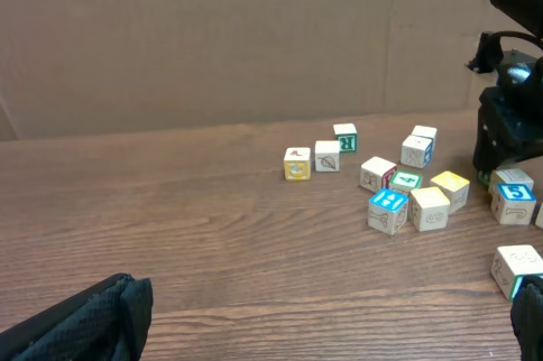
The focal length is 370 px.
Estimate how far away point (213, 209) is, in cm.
41.2
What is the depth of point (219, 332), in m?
0.275
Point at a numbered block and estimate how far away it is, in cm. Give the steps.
Location: (389, 201)
Opposite edges: (381, 230), (394, 192)
Apparent size = sqrt((394 - 381)**2 + (230 - 192)**2) = 40 px
Real size ~ 4.0 cm
Distance = focal length * real size / apparent size = 370 * 4.0 / 40 = 37.0 cm
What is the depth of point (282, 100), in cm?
62.2
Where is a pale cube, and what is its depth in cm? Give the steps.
Location: (430, 204)
Opposite edges: (429, 187), (429, 230)
Apparent size = 230 - 187 = 43 px
Real size ~ 4.3 cm
Distance = focal length * real size / apparent size = 370 * 4.3 / 43 = 37.0 cm
